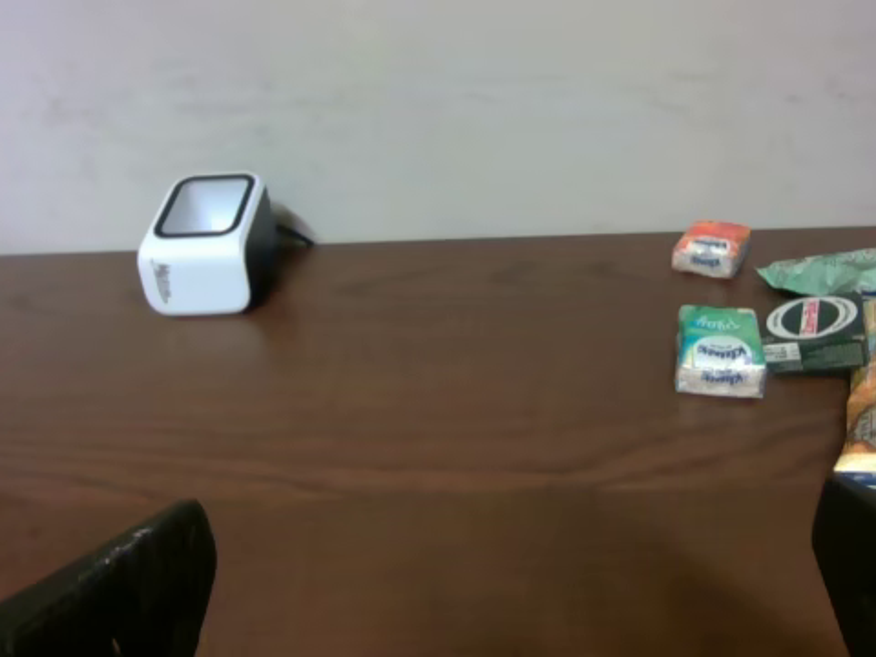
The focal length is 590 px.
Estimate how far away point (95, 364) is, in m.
0.439
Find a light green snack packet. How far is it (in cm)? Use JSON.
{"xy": [871, 271], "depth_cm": 47.8}
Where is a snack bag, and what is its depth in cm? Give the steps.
Position in the image: (712, 245)
Edge pixels: (680, 242), (743, 254)
Apparent span = sqrt((743 - 680)**2 + (254 - 242)**2) = 64 px
True span ~ 5.4 cm
Depth = focal length * true span / apparent span = 590 * 5.4 / 64 = 49.8 cm
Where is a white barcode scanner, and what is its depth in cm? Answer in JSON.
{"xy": [208, 243], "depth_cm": 46.9}
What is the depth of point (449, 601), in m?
0.265
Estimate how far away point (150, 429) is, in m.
0.373
